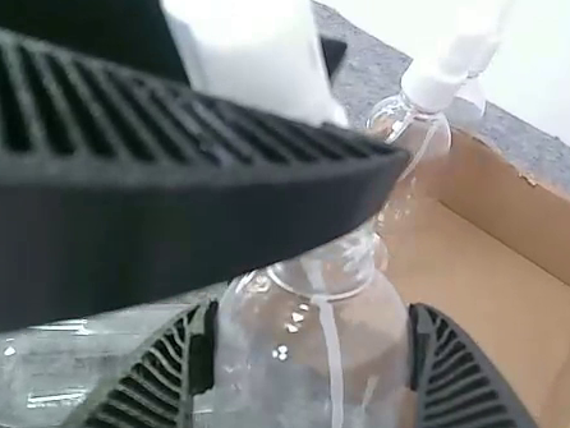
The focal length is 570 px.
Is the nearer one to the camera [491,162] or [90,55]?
[90,55]

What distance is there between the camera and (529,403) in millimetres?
270

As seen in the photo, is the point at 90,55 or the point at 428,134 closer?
the point at 90,55

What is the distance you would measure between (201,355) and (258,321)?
1.5 cm

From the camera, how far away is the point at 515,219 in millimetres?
336

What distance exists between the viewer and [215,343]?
12.9 centimetres

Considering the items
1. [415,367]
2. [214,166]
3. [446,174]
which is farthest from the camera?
[446,174]

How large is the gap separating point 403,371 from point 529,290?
23.2 cm

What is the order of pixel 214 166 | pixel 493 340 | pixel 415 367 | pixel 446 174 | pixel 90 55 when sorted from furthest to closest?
pixel 446 174 > pixel 493 340 > pixel 415 367 > pixel 90 55 > pixel 214 166

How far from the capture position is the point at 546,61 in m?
0.44

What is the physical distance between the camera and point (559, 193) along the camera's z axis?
315 mm

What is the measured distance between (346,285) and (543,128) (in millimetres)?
414

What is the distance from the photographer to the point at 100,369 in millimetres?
243

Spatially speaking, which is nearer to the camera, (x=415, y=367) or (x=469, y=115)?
(x=415, y=367)

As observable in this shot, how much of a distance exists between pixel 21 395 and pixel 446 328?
18.0 cm

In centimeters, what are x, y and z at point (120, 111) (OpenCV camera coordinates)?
(-1.6, -1.0, 5.7)

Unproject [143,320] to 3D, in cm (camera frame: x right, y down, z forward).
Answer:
(-6.2, 4.7, 26.1)

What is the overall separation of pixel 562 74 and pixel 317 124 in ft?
1.41

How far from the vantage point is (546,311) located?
12.43 inches

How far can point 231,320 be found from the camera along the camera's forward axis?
12.5 cm

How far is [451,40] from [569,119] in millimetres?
285

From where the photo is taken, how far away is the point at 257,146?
65 mm

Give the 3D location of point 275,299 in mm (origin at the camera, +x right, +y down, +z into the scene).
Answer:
(-2, 17, 117)
